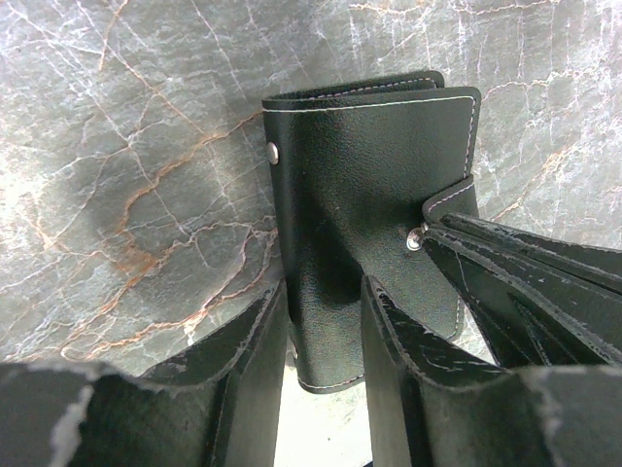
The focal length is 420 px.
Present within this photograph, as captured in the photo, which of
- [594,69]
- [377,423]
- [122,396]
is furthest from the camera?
[594,69]

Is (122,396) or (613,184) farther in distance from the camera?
(613,184)

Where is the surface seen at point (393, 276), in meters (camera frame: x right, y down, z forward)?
(0.030, 0.016, 0.154)

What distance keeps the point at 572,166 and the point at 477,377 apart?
18.8cm

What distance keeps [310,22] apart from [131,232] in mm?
84

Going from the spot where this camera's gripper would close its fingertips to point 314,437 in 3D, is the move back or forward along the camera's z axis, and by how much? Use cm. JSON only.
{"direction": "forward", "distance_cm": 3.2}

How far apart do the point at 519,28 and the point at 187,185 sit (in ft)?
0.483

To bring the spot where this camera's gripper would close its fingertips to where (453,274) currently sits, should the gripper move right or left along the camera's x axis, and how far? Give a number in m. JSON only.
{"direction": "right", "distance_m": 0.043}

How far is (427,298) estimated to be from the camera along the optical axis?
0.165 m

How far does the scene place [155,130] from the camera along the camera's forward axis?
120mm

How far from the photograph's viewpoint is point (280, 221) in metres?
0.136

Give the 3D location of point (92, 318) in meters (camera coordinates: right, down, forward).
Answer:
(-0.065, 0.025, 0.127)

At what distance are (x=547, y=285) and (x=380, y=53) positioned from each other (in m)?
0.093

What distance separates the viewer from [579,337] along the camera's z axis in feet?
0.304

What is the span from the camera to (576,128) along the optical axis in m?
0.203

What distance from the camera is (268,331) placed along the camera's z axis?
10.1 cm

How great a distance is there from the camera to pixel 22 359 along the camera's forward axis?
0.122 metres

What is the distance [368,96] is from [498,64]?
78 millimetres

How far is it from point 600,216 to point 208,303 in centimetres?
22.3

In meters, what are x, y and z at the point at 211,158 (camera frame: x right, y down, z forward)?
(-0.030, -0.023, 0.129)

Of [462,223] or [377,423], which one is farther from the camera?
[462,223]

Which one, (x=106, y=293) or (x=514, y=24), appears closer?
(x=106, y=293)

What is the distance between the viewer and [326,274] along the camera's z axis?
0.142m

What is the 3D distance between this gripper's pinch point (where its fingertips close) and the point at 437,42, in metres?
0.099

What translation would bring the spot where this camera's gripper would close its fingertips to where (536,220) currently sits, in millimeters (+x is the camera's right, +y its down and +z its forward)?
(111, -26, 59)

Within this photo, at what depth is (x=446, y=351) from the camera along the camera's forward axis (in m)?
0.083

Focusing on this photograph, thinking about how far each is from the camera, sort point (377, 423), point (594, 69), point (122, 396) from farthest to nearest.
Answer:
point (594, 69) → point (377, 423) → point (122, 396)
